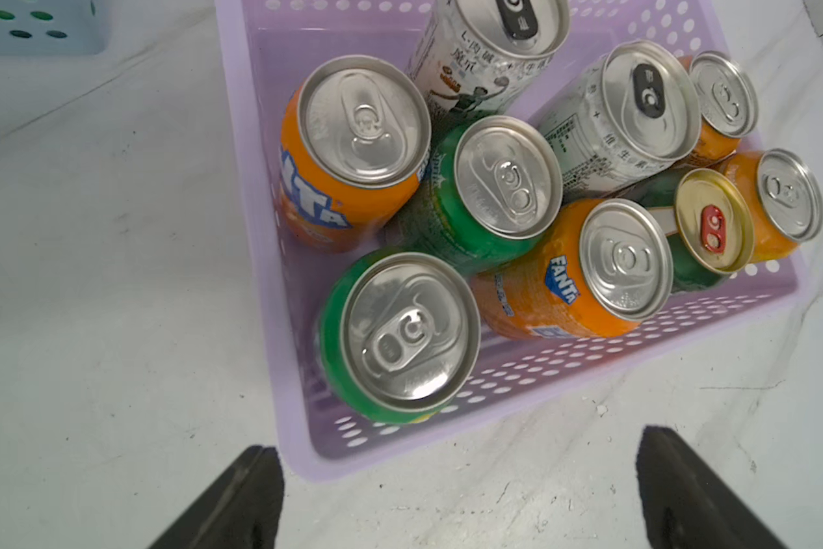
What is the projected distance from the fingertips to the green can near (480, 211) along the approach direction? 4.1 in
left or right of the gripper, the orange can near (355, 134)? Left
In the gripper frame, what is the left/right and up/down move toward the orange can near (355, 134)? 1.2 in to the left / 1.4 in up
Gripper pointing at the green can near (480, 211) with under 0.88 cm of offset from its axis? No
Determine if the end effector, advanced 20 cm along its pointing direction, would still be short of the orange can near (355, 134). No
